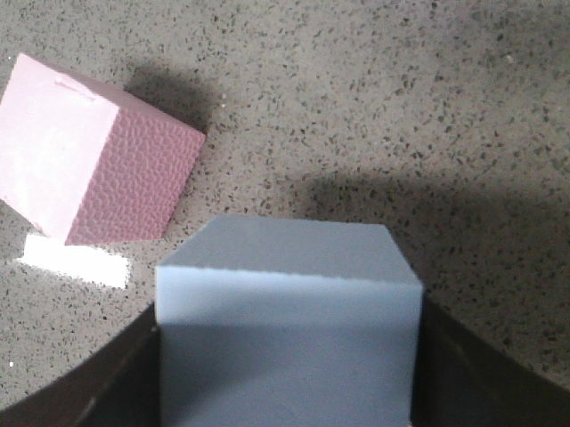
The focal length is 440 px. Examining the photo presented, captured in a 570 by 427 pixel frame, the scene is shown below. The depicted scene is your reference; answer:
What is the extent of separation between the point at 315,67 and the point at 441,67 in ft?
0.176

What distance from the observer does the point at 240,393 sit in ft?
0.341

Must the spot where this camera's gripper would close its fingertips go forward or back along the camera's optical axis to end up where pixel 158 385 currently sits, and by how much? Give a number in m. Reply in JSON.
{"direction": "back", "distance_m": 0.024}

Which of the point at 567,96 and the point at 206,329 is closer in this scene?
the point at 206,329

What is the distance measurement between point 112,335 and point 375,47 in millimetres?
197

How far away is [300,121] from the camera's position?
0.201m

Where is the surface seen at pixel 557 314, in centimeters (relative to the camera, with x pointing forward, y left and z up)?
(16.0, -10.0, -4.0)

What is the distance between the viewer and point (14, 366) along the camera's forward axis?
266 mm

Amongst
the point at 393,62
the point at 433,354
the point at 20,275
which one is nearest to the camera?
the point at 433,354

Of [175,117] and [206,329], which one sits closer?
[206,329]

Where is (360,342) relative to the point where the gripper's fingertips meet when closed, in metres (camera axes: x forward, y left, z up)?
(-0.015, -0.015, 0.000)

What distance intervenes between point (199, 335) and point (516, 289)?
0.124m

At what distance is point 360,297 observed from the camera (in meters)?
0.100

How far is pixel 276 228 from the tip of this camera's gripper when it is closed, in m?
0.033

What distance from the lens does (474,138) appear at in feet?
0.567

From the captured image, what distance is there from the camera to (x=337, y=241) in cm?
12.8

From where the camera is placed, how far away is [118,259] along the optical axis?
23.8 centimetres

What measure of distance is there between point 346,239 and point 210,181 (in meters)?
0.105

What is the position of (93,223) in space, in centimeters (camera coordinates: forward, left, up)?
(18.0, 7.7, -0.8)

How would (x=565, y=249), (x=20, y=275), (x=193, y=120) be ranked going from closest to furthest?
(x=565, y=249) → (x=193, y=120) → (x=20, y=275)

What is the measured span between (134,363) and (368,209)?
0.414ft

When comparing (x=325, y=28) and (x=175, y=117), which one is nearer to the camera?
(x=325, y=28)

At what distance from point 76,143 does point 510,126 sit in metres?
0.167

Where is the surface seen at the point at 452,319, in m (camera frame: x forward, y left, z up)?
(0.094, -0.036, -0.025)

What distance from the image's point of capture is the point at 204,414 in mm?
104

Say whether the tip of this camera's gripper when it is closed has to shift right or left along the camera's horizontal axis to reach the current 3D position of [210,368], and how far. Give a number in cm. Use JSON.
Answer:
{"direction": "left", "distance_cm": 2.0}

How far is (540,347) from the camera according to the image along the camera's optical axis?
161mm
